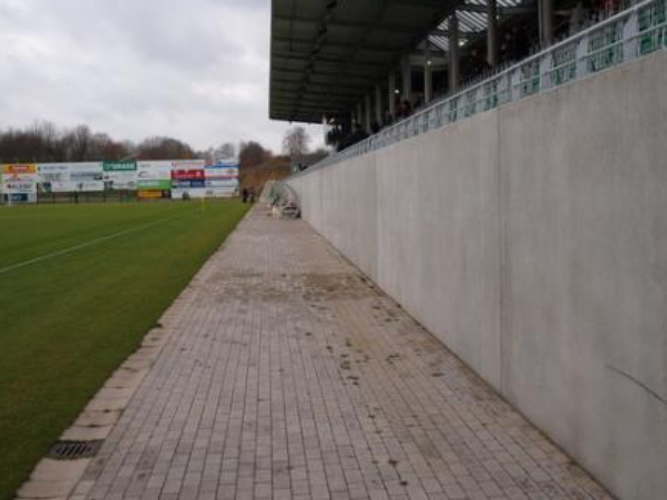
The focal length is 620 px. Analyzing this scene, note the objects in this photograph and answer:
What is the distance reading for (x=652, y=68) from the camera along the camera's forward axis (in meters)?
3.68

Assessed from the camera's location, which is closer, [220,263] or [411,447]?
[411,447]

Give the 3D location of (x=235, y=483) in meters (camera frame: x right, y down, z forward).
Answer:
(-0.71, 1.69, 4.56)

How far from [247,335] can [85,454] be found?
424 cm

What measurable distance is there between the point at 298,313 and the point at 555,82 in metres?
6.52

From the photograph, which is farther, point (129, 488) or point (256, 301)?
point (256, 301)

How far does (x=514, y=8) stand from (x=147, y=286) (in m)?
17.0

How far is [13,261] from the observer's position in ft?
61.4

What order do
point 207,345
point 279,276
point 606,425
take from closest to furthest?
point 606,425 → point 207,345 → point 279,276

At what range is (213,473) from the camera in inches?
187

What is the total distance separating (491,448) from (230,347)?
4417mm

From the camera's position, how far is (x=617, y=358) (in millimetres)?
4132

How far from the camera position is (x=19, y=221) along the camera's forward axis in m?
39.5

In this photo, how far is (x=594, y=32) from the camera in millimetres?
4750

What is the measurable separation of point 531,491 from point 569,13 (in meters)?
18.5

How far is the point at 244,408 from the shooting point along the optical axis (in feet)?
20.2

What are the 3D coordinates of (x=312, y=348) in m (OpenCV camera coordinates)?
(-0.29, 1.34, 8.45)

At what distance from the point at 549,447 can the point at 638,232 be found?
2157mm

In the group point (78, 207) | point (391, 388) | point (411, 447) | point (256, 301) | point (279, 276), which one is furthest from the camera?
point (78, 207)

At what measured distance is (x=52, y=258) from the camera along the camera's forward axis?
19.4 metres

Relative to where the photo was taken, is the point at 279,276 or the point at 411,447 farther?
the point at 279,276

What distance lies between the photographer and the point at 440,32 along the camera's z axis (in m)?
27.1

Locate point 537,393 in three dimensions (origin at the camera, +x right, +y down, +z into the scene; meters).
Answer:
(1.81, 1.27, 5.46)
